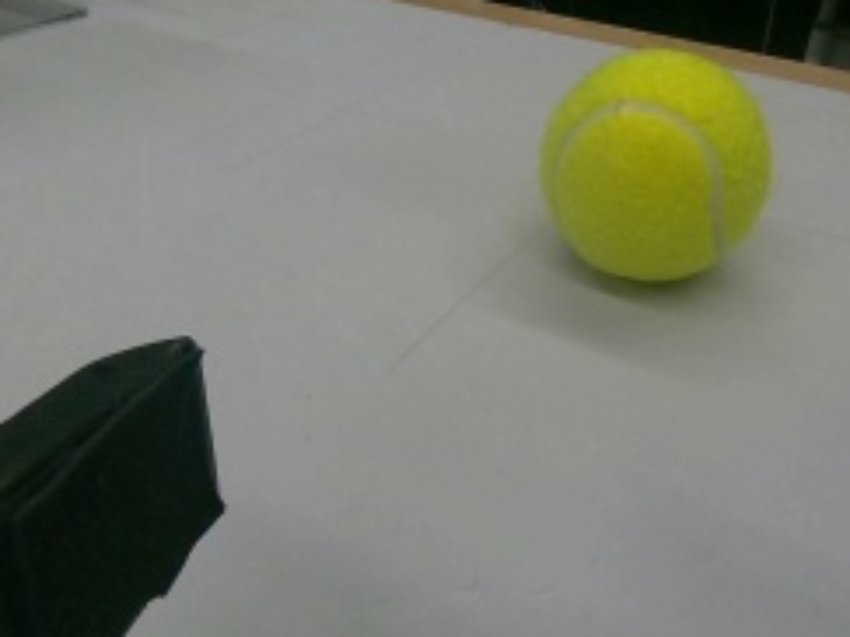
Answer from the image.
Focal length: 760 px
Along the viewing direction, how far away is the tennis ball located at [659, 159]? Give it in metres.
About 0.196 m.
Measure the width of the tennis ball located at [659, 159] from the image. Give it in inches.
Approximately 2.4 in.
